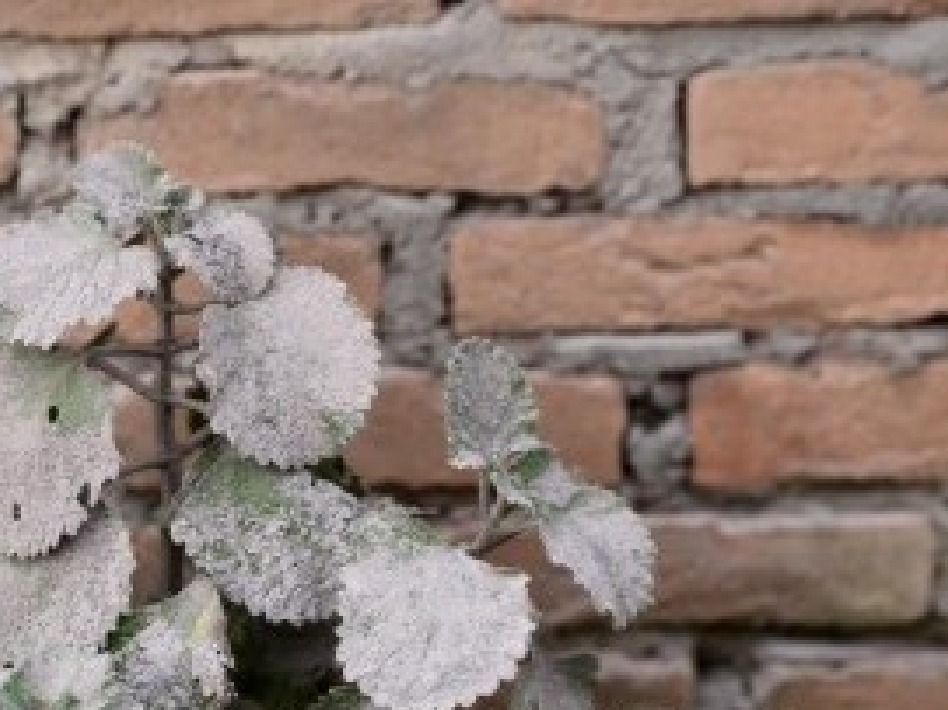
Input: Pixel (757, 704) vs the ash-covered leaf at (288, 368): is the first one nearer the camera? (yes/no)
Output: no
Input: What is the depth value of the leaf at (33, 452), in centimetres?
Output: 115.9 centimetres
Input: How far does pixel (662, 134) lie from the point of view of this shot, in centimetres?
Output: 127.6 centimetres
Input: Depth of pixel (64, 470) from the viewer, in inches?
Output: 45.4 inches
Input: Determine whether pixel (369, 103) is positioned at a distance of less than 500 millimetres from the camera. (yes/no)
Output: no
